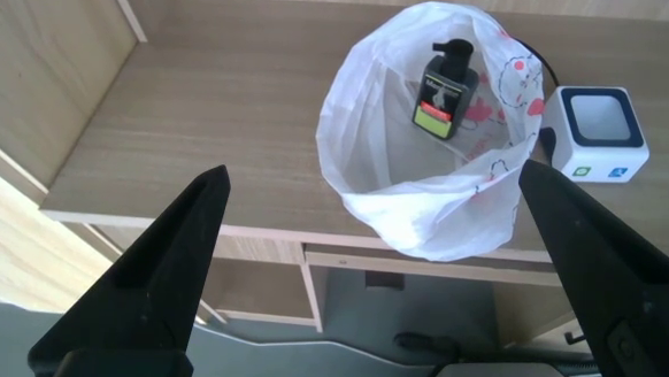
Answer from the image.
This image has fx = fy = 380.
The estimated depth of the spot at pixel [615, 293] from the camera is 8.7 centimetres.
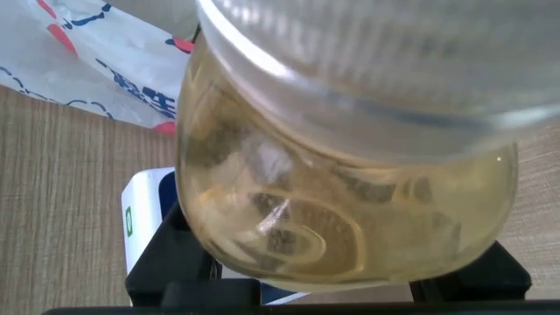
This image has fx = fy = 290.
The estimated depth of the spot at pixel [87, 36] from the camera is 16.0 centimetres.
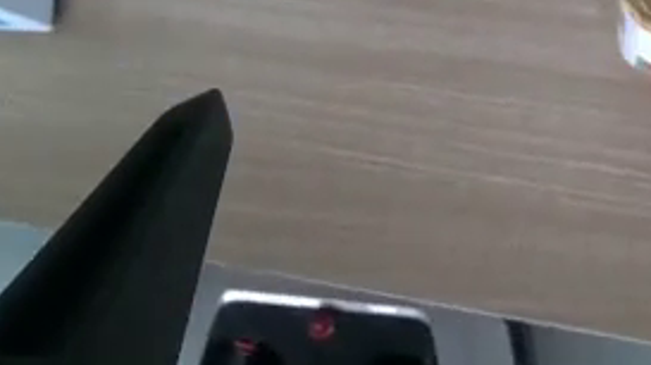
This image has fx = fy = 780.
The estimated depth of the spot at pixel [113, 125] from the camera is 43.2 centimetres.
